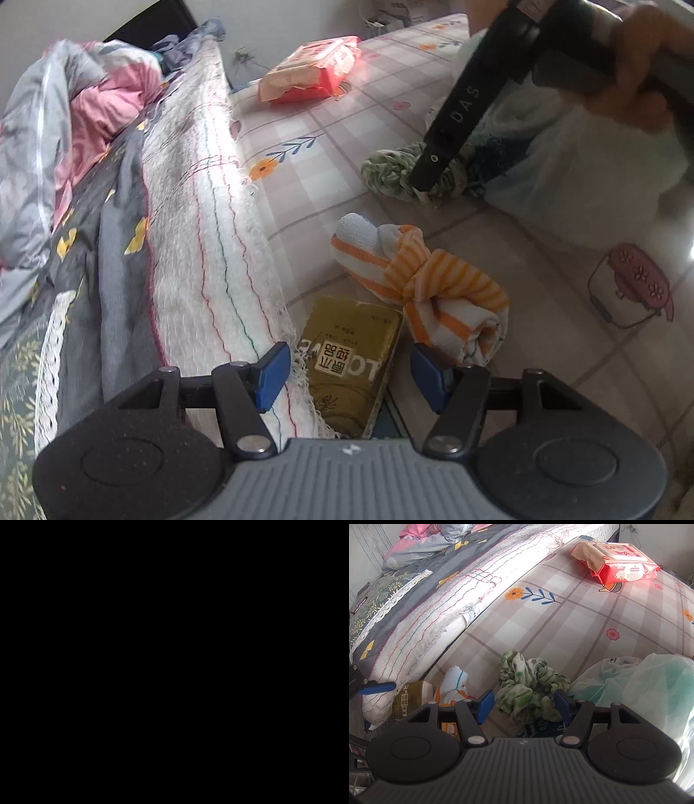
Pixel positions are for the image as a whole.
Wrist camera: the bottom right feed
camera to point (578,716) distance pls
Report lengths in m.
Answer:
approx. 0.074 m
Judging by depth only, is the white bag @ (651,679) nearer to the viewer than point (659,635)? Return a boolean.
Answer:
true
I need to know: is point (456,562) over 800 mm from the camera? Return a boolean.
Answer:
false
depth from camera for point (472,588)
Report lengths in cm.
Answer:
approx. 22.7 cm
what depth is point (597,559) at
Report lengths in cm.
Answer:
approx. 24.1 cm
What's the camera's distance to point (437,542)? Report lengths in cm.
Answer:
approx. 53.5 cm
